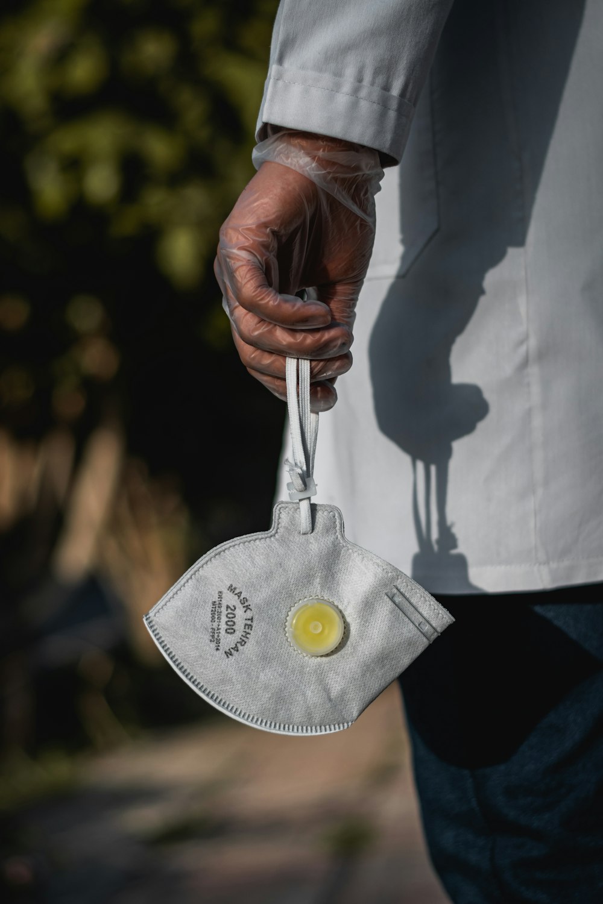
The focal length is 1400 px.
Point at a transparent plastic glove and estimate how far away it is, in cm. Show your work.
Location: (298, 254)
Endpoints: (282, 398), (315, 135)
Span in the image = √((315 − 282)² + (398 − 135)²) = 265 px
Real span ≈ 13.4 cm
Depth = focal length × real span / span in the image = 1400 × 13.4 / 265 = 70.8 cm
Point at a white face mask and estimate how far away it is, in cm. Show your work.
Location: (294, 611)
Endpoints: (269, 730), (307, 361)
Span in the image = √((307 − 269)² + (730 − 361)²) = 371 px
Real span ≈ 18.8 cm
Depth = focal length × real span / span in the image = 1400 × 18.8 / 371 = 70.9 cm
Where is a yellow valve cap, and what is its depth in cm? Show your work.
Location: (315, 627)
Endpoints: (296, 605), (333, 649)
Span in the image = √((333 − 296)² + (649 − 605)²) = 57 px
Real span ≈ 2.9 cm
Depth = focal length × real span / span in the image = 1400 × 2.9 / 57 = 71.2 cm
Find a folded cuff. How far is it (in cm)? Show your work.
Location: (335, 110)
Endpoints: (265, 92), (409, 126)
Span in the image = √((409 − 265)² + (126 − 92)²) = 148 px
Real span ≈ 7.4 cm
Depth = focal length × real span / span in the image = 1400 × 7.4 / 148 = 70.0 cm
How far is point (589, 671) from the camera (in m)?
0.780
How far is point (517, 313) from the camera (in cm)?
76.7
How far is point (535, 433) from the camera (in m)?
0.774
